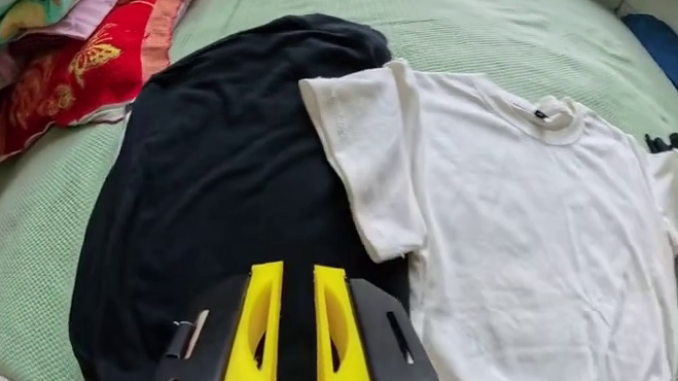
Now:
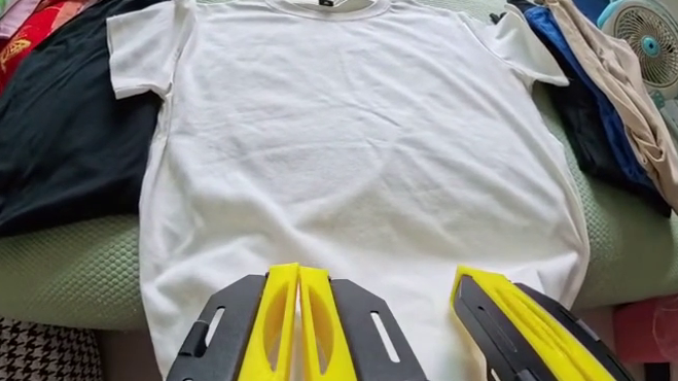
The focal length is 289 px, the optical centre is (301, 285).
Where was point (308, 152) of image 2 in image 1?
[548, 356]
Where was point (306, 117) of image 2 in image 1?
[548, 310]
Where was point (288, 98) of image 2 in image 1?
[533, 278]
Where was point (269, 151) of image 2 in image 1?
[521, 351]
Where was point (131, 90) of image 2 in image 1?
[391, 248]
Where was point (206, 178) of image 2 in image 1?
[470, 380]
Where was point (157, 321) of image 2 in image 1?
out of view
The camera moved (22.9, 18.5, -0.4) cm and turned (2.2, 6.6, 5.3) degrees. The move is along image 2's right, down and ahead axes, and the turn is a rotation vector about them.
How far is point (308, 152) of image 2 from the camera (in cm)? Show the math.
Same point in image 1: (548, 356)
Lens distortion: too large to triangulate
Estimated depth ≈ 25.8 cm
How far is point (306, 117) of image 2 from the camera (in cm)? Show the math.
Same point in image 1: (548, 310)
Lens distortion: too large to triangulate
Estimated depth ≈ 27.0 cm
